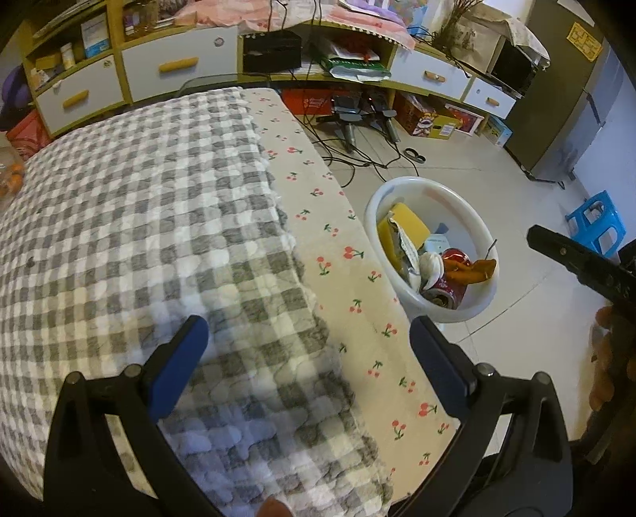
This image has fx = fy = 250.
3D distance between point (181, 305) and point (469, 125)	61 in
nearest pick (point (469, 125), point (181, 305))	Point (181, 305)
how much farther point (230, 159) is than point (214, 327)	3 in
point (113, 334) distance from viewpoint	6 in
more remote of point (307, 161) and point (100, 252)	Point (307, 161)
3D dist point (100, 252) to point (214, 327)	6 in
est. distance point (307, 161) to point (230, 159)	3 in
